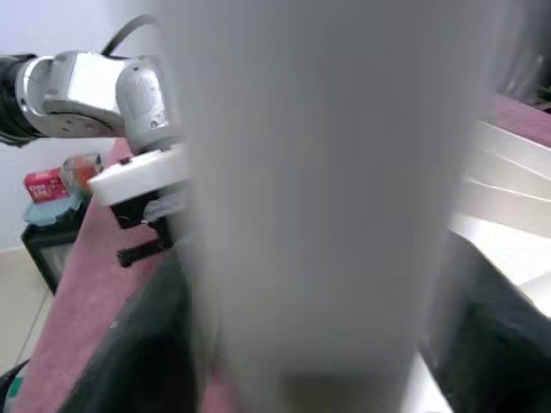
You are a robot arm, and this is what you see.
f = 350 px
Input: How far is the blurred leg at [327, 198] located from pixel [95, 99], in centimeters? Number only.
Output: 25.7
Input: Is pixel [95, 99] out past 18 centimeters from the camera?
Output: yes
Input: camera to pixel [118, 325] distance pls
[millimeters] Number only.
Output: 62
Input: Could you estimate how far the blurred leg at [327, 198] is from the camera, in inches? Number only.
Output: 2.4
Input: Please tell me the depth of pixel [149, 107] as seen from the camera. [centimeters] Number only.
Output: 22.5
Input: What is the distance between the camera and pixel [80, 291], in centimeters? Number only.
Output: 28.4
